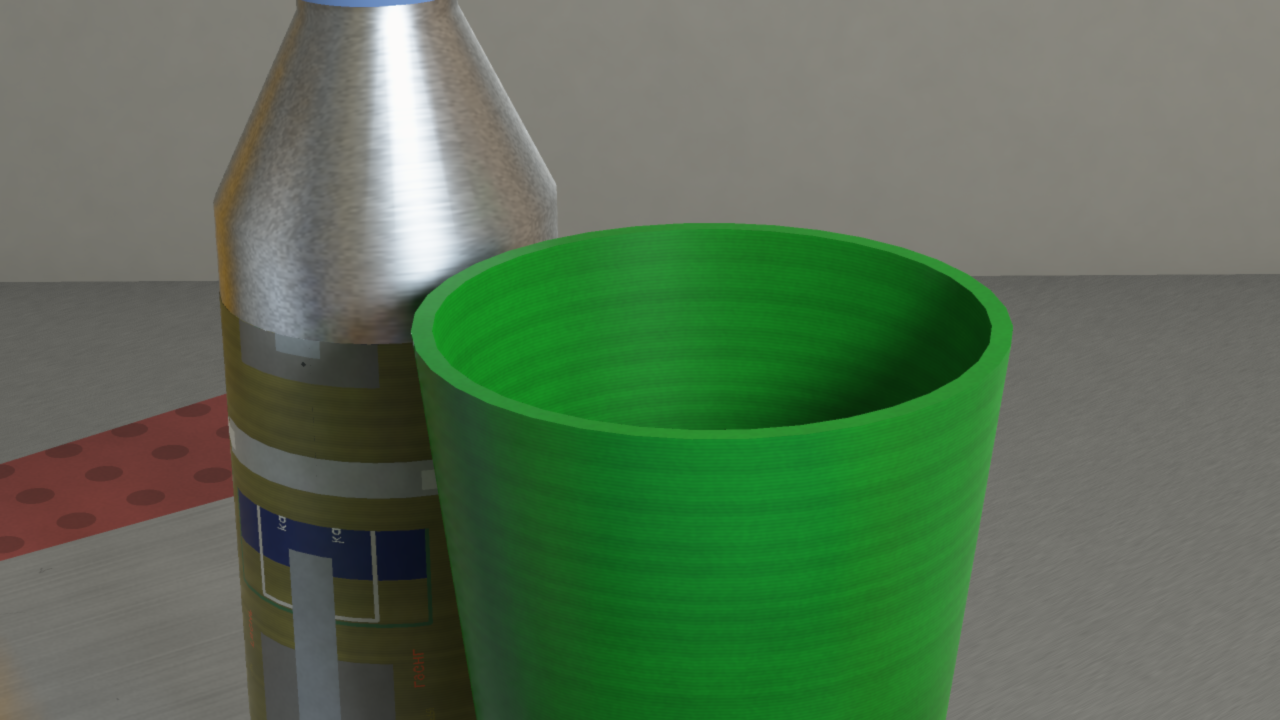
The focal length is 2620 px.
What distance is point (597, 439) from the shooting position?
341 mm

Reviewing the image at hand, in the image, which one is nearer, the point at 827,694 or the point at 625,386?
the point at 827,694

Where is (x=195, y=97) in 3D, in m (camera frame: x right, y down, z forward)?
(-0.456, -0.270, 2.691)

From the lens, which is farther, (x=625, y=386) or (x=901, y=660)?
(x=625, y=386)

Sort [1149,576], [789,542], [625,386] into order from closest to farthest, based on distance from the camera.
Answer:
[789,542] < [625,386] < [1149,576]

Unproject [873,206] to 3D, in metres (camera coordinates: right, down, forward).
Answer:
(0.243, -0.160, 2.732)

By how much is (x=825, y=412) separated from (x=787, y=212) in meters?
2.33

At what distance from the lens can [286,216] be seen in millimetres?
413

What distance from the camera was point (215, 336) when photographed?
2615mm

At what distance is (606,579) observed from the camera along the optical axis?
351 mm

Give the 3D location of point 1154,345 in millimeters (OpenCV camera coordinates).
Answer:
(505, -14, 2572)

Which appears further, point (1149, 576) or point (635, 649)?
point (1149, 576)

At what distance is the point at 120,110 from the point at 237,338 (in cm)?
233.0

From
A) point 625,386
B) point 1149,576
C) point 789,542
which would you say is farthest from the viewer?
point 1149,576

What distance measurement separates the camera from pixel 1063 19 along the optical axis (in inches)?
104.61

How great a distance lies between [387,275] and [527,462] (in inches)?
2.83

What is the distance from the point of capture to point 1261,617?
2037 mm

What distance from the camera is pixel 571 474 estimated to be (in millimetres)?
345

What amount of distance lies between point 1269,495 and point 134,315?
114.9 cm

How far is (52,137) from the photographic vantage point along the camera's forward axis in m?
2.71

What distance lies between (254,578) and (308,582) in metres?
0.01

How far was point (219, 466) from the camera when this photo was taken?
1.981 ft

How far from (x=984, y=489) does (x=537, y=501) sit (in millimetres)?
67
